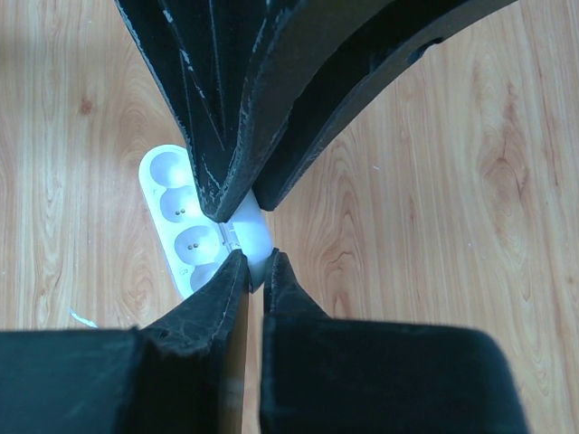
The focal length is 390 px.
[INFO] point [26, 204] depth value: 36 centimetres.
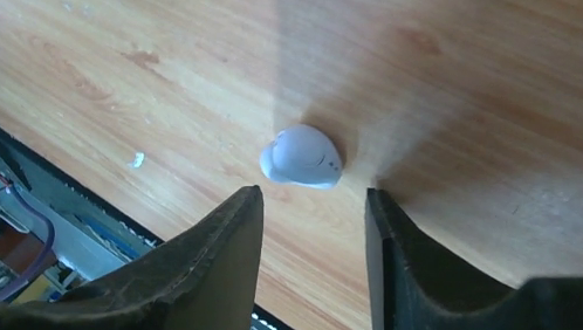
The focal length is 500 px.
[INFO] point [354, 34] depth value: 11 centimetres.
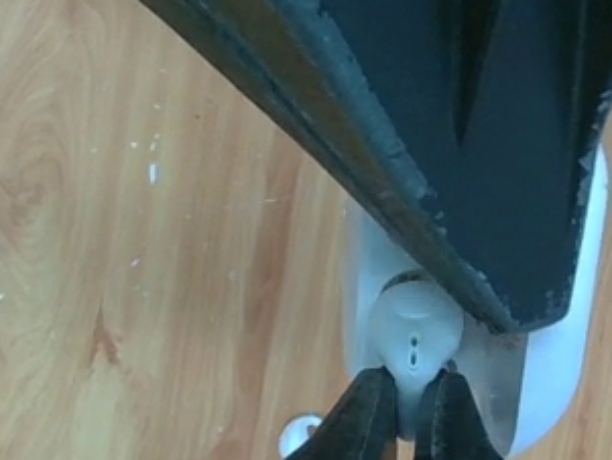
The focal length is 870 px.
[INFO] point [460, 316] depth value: 14 centimetres.
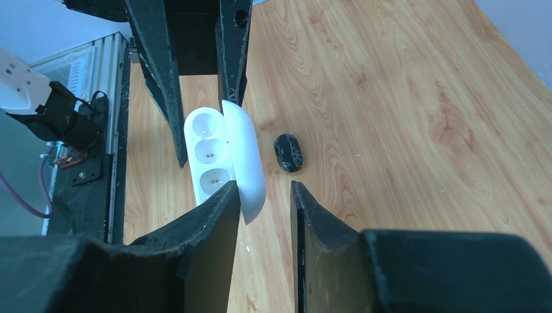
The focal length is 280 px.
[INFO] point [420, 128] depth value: 43 centimetres.
